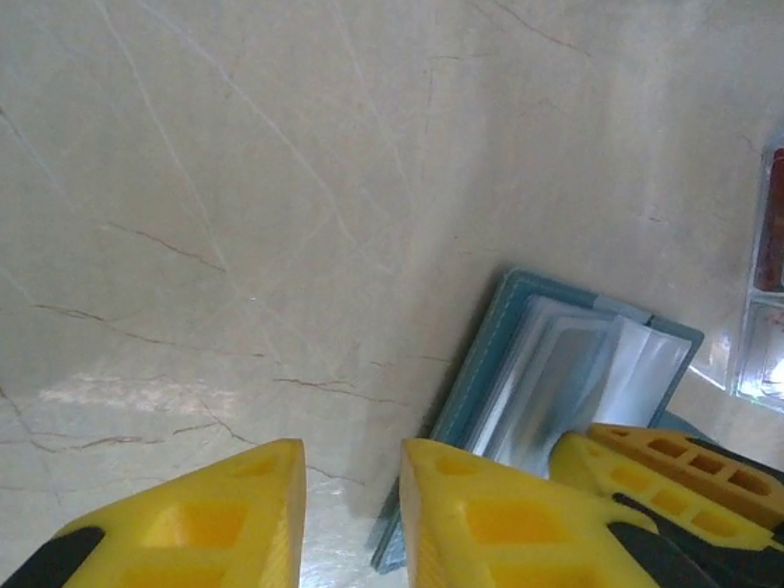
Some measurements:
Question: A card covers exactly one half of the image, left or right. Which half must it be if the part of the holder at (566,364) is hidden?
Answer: right

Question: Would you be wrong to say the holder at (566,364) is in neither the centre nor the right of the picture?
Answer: yes

